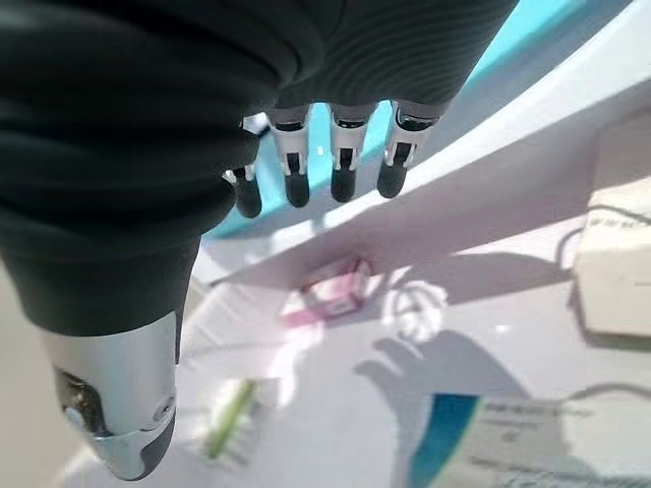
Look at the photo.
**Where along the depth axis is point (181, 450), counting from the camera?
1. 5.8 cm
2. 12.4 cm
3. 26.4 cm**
3

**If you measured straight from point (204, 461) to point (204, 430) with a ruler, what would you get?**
2.2 cm.

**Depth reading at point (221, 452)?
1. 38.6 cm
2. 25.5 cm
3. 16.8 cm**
2

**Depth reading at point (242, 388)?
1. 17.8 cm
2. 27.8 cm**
2

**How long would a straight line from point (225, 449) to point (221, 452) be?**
0.4 cm.

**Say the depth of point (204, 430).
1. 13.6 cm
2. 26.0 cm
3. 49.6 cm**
2

